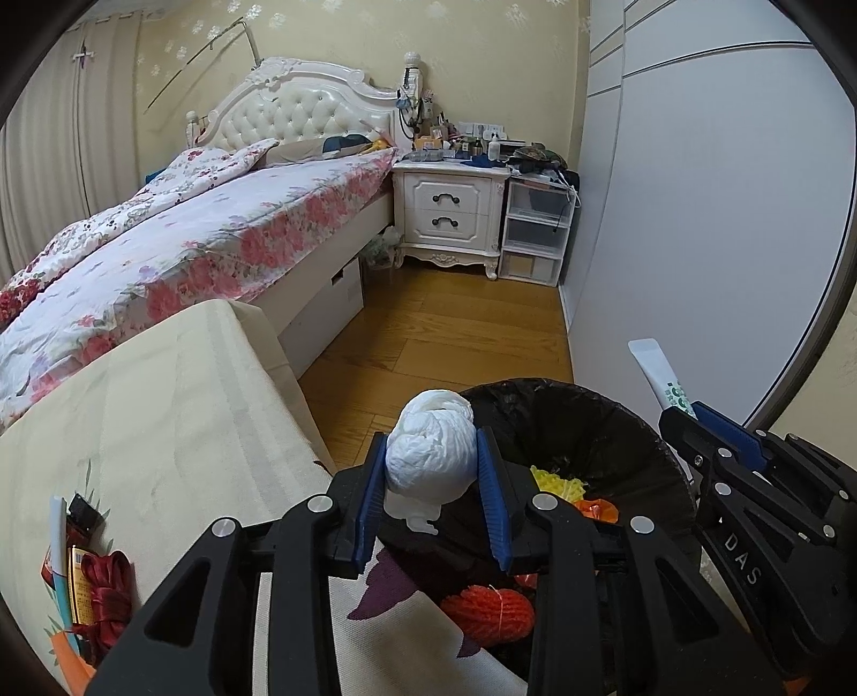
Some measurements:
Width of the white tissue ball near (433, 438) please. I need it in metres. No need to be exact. The white tissue ball near (433, 438): about 0.03 m.
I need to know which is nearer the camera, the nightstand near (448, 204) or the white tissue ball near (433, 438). The white tissue ball is the nearer one.
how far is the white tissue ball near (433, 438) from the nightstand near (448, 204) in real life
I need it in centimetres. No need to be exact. It comes to 148 cm.
